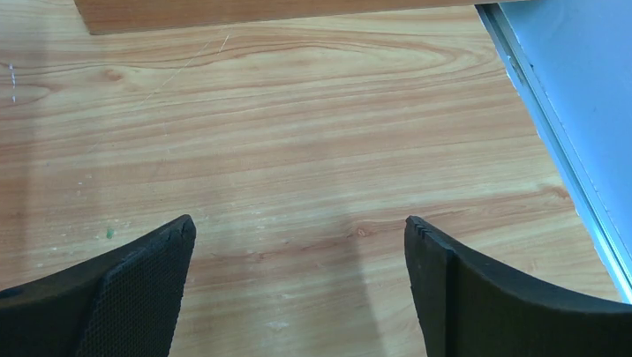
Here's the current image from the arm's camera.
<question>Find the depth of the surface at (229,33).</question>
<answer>233 millimetres.</answer>
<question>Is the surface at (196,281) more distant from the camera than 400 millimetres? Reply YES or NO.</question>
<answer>NO.</answer>
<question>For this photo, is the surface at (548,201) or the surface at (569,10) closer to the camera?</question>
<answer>The surface at (548,201).</answer>
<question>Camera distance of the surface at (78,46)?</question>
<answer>208 millimetres.</answer>
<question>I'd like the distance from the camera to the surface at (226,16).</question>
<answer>231 millimetres.</answer>
